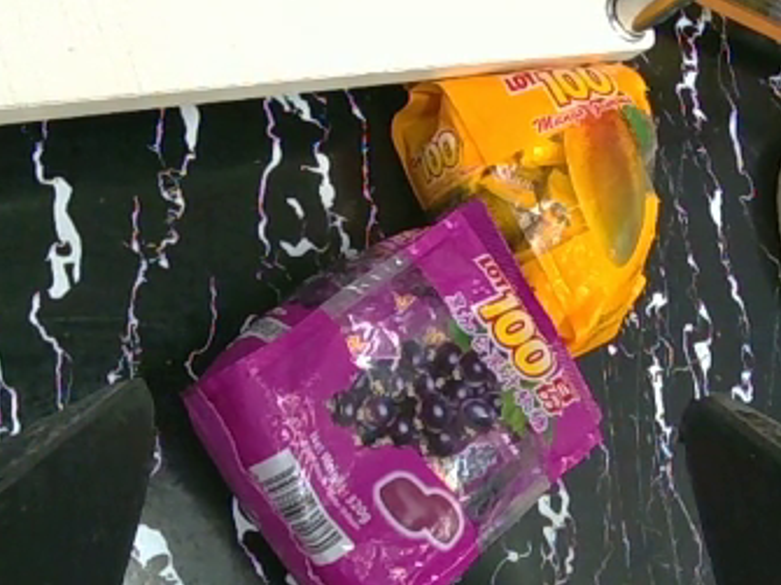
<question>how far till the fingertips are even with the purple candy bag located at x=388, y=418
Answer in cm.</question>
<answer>The fingertips would draw level with the purple candy bag located at x=388, y=418 after a forward move of 12 centimetres.</answer>
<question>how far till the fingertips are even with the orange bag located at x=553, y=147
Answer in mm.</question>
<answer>Projected onto the approach axis, the distance from the fingertips to the orange bag located at x=553, y=147 comes to 259 millimetres.</answer>
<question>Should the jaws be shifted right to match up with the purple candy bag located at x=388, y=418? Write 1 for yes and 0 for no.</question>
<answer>0</answer>
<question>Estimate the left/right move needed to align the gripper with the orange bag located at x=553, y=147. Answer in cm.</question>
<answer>Measured left/right from the fingertips, the orange bag located at x=553, y=147 sits 6 centimetres to the right.</answer>
